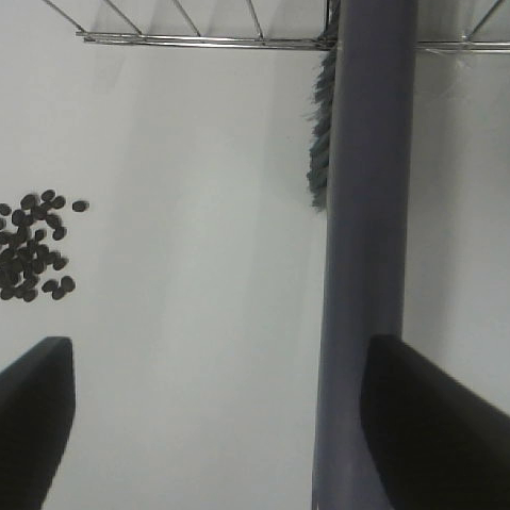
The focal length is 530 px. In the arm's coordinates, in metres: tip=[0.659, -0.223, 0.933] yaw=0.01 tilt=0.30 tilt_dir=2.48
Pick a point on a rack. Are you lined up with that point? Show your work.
Rack: pixel (469, 42)
Spot straight below the gripper: (291, 229)
Offset right in the picture ≈ 0.091 m
Offset up in the picture ≈ 0.106 m
Picture right, in the arm's axes = (cos(yaw), sin(yaw)) = (cos(0.01), sin(0.01)) = (1.000, 0.010)
Picture up, in the arm's axes = (-sin(yaw), cos(yaw)) = (-0.010, 1.000)
Move = offset right × picture right + offset up × picture up = 0.091 × (1.000, 0.010) + 0.106 × (-0.010, 1.000) = (0.090, 0.107) m
New position = tip + move = (0.659, -0.223) + (0.090, 0.107) = (0.749, -0.116) m
Length of the move = √(0.090² + 0.107²) = 0.140 m
Lined up (within 0.02 m)? 0.140 ≥ 0.02, so no
